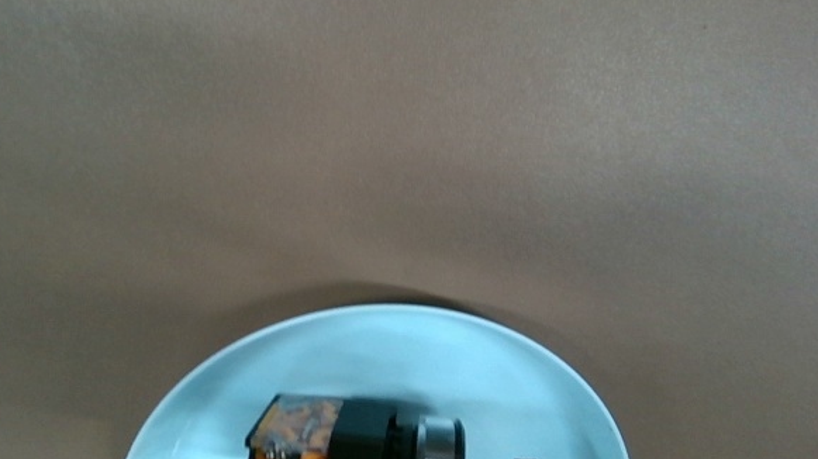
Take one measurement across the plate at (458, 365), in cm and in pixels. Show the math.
Physical span ≈ 16.5 cm
Opposite edges: (130, 451), (625, 451)
Span in the image = 625 - 130 = 495 px
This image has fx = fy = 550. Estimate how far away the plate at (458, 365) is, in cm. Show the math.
Distance = focal length · physical span / span in the image = 550 · 16.5 / 495 = 18.3 cm
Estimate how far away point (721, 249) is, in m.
0.18
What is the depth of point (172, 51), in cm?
15.3
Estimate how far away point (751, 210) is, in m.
0.18
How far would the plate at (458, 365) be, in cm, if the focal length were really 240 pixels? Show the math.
Distance = focal length · physical span / span in the image = 240 · 16.5 / 495 = 8.0 cm
